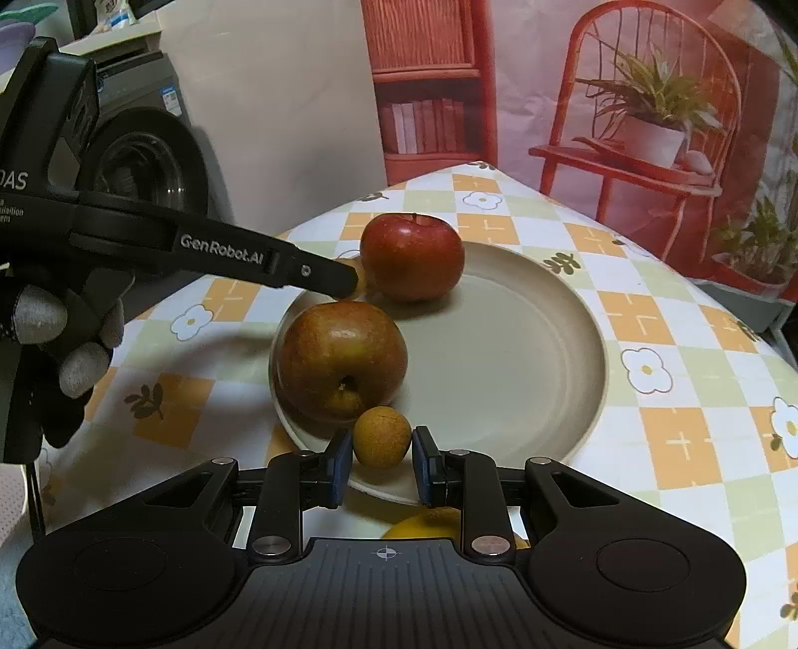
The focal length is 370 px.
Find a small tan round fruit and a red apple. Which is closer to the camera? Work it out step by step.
Small tan round fruit: at (383, 437), depth ≈ 13.5 cm
Red apple: at (412, 257), depth ≈ 22.0 cm
Compare the depths: 13.5 < 22.0
Closer to the camera: small tan round fruit
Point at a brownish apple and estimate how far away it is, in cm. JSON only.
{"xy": [342, 362], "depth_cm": 16.5}
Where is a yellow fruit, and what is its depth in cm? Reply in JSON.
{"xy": [419, 527], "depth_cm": 12.0}
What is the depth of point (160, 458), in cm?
20.0
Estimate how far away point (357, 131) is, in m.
0.868
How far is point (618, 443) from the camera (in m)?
0.176
